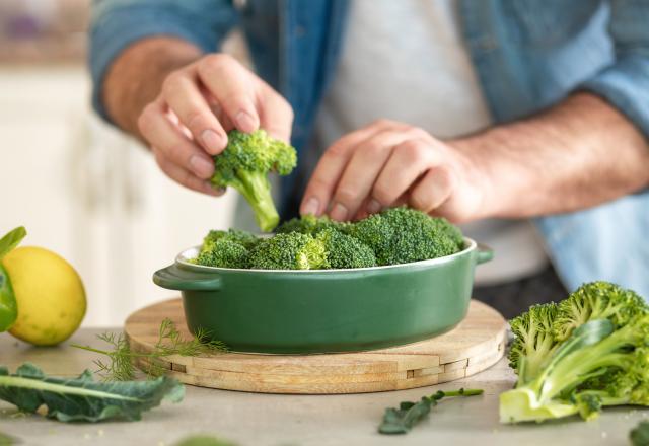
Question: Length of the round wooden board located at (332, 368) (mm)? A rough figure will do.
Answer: 253 mm

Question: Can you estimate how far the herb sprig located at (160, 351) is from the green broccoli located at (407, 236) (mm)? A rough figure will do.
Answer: 197 mm

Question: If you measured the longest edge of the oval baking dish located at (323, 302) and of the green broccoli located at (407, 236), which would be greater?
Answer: the oval baking dish

